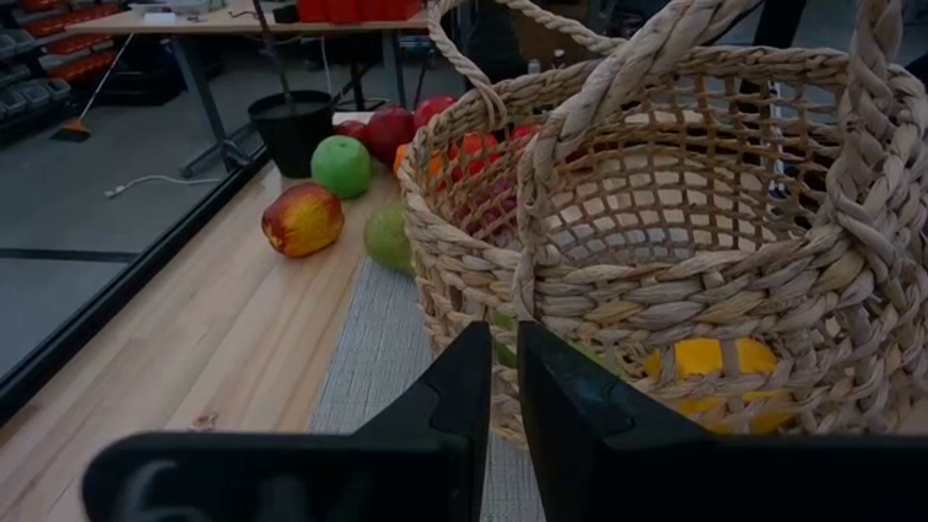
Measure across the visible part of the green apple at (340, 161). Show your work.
Actual span ≈ 8.0 cm
Edge pixels: (318, 146), (369, 183)
Apparent span = √((369 - 318)² + (183 - 146)²) = 63 px
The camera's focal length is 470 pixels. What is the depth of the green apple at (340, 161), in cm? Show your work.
Distance from the camera = focal length × actual span / apparent span = 470 × 8.0 / 63 = 59.7 cm
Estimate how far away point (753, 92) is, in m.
0.331
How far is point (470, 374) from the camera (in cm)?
7.7
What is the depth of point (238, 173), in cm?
68.9
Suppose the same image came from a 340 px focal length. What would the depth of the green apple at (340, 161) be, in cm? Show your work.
Distance from the camera = focal length × actual span / apparent span = 340 × 8.0 / 63 = 43.2 cm
